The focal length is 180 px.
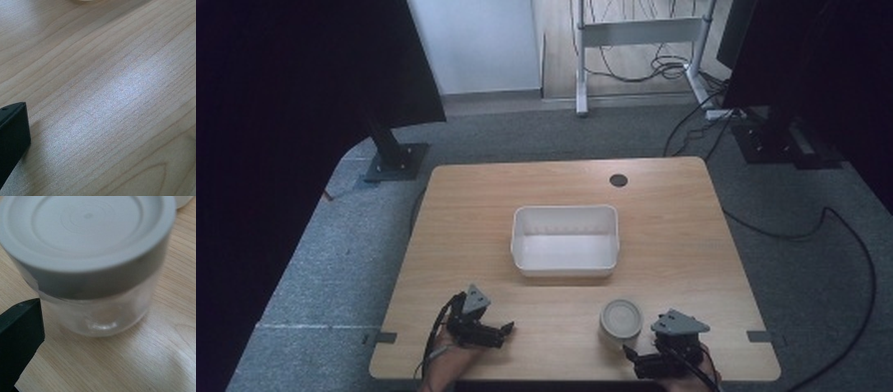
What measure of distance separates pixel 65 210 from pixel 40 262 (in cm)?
3.8

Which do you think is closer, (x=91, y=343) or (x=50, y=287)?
(x=50, y=287)

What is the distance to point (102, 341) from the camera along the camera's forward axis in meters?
0.14

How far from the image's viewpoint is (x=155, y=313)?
141 millimetres

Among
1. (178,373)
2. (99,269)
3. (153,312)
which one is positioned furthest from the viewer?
(153,312)

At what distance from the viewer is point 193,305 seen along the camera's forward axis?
14.0 centimetres

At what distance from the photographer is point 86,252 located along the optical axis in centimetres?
7.2

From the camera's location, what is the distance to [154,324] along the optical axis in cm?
13.6

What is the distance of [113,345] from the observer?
0.13 m

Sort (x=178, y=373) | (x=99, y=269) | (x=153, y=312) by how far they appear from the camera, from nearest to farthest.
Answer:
(x=99, y=269) → (x=178, y=373) → (x=153, y=312)

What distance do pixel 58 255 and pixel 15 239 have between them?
18 millimetres

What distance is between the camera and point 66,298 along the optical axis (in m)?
0.07

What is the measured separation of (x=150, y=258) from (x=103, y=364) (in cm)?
8.9

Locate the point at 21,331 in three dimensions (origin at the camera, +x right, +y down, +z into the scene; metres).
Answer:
(-0.029, 0.014, 0.072)

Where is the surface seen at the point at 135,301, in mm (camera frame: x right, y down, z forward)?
(31, 6, 147)

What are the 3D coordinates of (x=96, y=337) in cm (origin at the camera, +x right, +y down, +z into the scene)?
(-0.1, 3.3, 13.7)

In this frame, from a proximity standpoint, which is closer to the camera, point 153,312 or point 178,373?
point 178,373

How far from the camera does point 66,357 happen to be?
133mm

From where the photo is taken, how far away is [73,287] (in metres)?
0.07

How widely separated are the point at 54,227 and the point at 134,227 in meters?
0.04

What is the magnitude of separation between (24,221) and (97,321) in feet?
0.27

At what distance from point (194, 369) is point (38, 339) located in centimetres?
10.4

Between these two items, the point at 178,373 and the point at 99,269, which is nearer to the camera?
the point at 99,269
